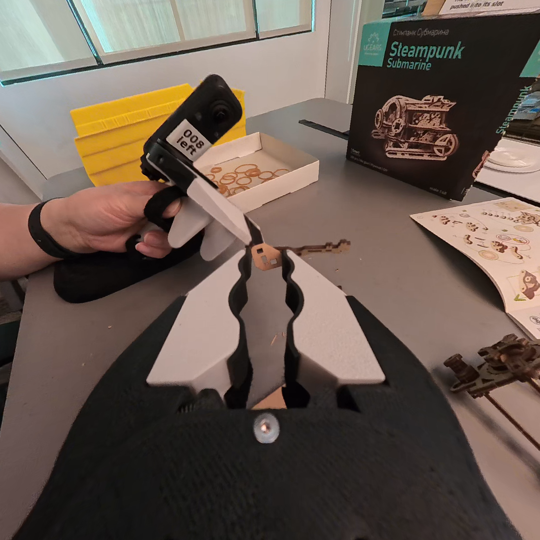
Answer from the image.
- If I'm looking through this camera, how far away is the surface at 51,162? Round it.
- 81 in
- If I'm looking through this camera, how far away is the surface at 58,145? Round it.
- 79 in
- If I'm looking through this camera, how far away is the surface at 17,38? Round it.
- 65 in
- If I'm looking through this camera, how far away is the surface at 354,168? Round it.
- 15 in
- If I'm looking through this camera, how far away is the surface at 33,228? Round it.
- 9 in
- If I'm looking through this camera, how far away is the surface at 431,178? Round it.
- 12 in
